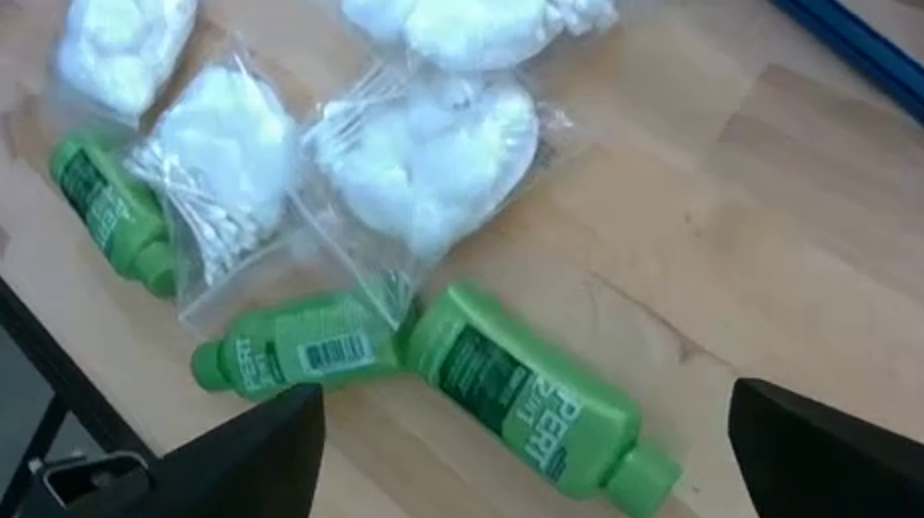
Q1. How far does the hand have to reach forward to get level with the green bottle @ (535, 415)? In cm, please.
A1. 8.6 cm

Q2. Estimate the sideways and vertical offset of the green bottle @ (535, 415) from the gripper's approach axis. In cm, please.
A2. 0.7 cm to the right; 4.8 cm down

